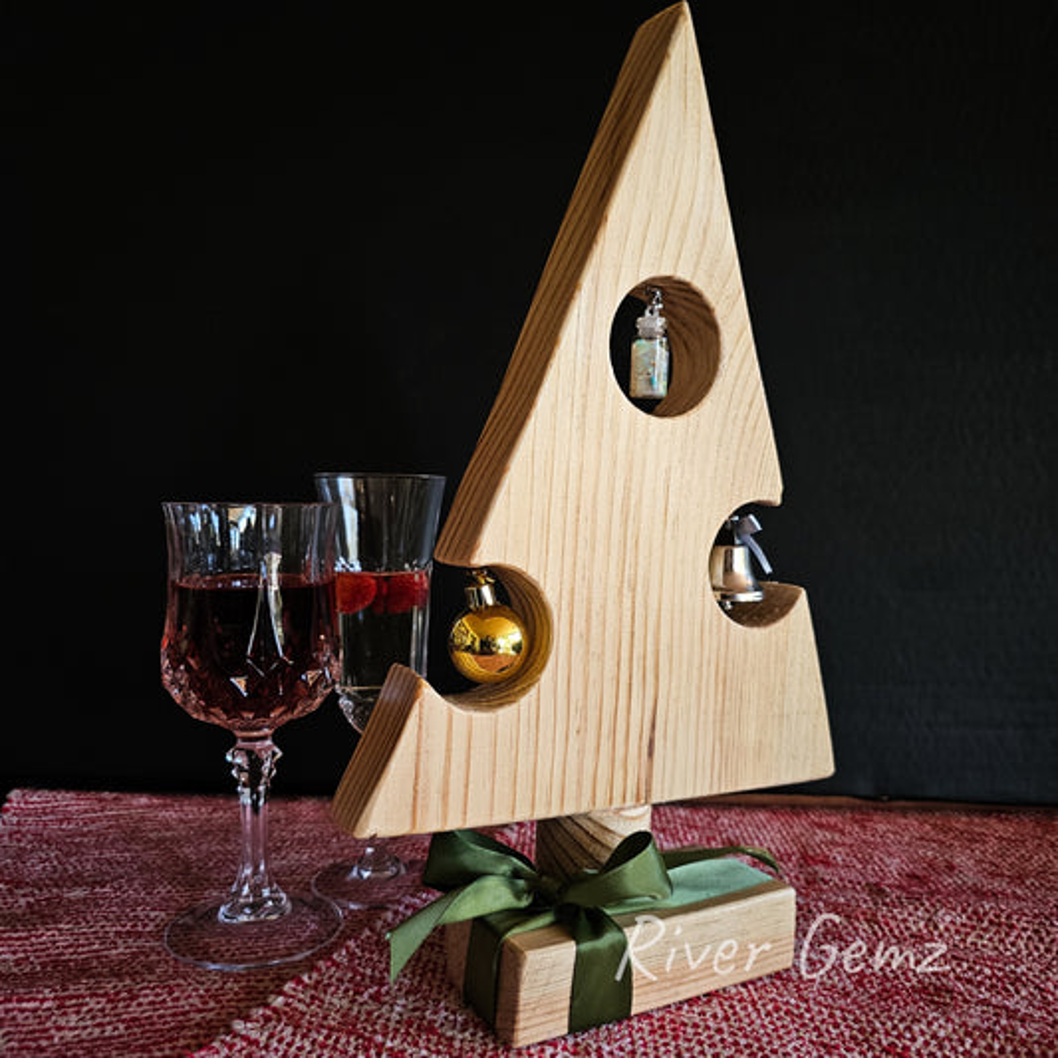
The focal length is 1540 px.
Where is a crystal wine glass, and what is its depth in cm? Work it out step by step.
Pixel: (249, 693)
Opposite edges: (249, 507), (253, 963)
Size in the image = √((253 − 249)² + (963 − 507)²) = 456 px
Real size ≈ 17.3 cm
Distance from the camera = focal length × real size ÷ size in the image = 1540 × 17.3 ÷ 456 = 58.4 cm
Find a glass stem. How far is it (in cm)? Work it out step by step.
Pixel: (255, 834)
Opposite edges: (253, 739), (255, 920)
Size in the image = √((255 − 253)² + (920 − 739)²) = 181 px
Real size ≈ 7.0 cm
Distance from the camera = focal length × real size ÷ size in the image = 1540 × 7.0 ÷ 181 = 59.6 cm
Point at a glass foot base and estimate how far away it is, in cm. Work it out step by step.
Pixel: (253, 937)
Opposite edges: (165, 945), (340, 925)
Size in the image = √((340 − 165)² + (945 − 925)²) = 176 px
Real size ≈ 6.6 cm
Distance from the camera = focal length × real size ÷ size in the image = 1540 × 6.6 ÷ 176 = 57.8 cm
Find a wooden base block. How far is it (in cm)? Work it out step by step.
Pixel: (652, 959)
Opposite edges: (453, 983), (791, 927)
Size in the image = √((791 − 453)² + (983 − 927)²) = 343 px
Real size ≈ 11.9 cm
Distance from the camera = focal length × real size ÷ size in the image = 1540 × 11.9 ÷ 343 = 53.4 cm
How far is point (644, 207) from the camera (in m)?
0.545
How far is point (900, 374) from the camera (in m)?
0.742
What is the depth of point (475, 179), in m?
0.728
